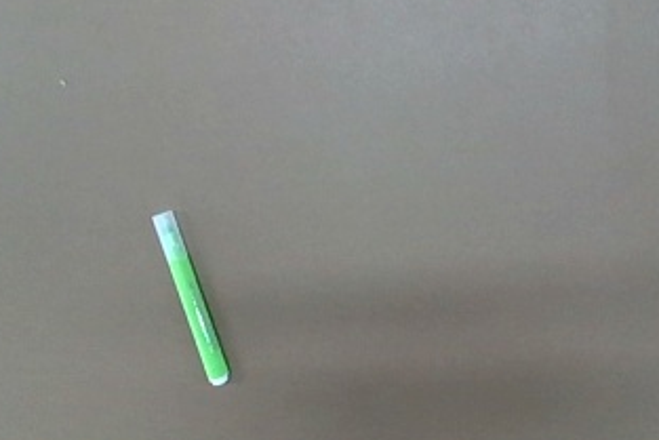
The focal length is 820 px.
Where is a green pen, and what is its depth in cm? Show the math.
Pixel: (169, 232)
Endpoints: (161, 212), (222, 383)
Apparent size = √((222 − 161)² + (383 − 212)²) = 182 px
True size ≈ 13.2 cm
Depth = focal length × true size / apparent size = 820 × 13.2 / 182 = 59.5 cm
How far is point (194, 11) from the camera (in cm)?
57.1
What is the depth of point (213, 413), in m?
0.604
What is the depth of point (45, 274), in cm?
60.4
